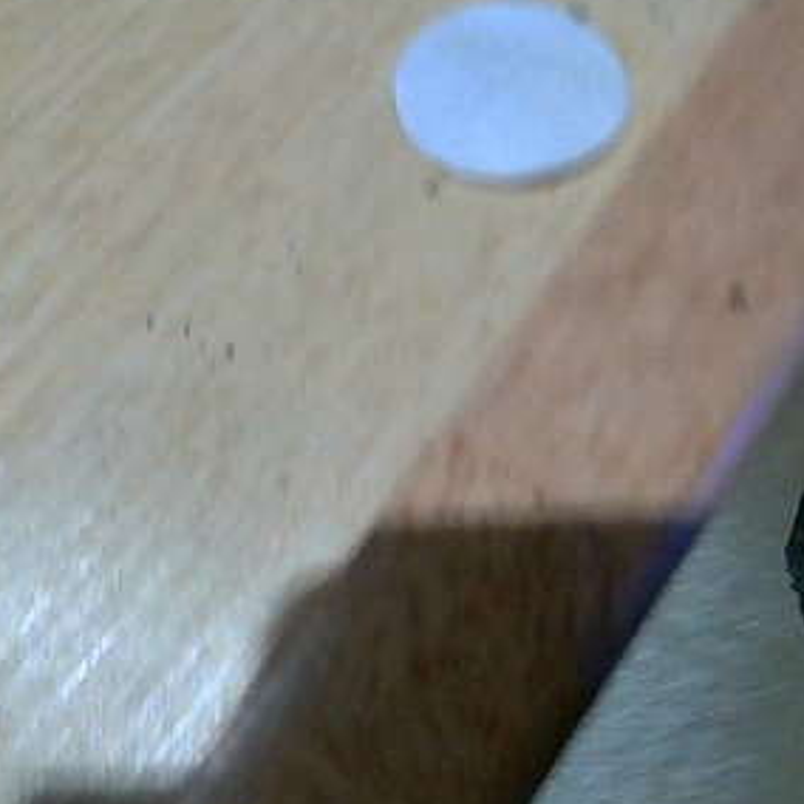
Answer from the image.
For this image, determine the depth of the flat white disc at (510, 92). Use cm.
12.3 cm.
Can I get the width of the flat white disc at (510, 92), in cm?
2.5 cm.
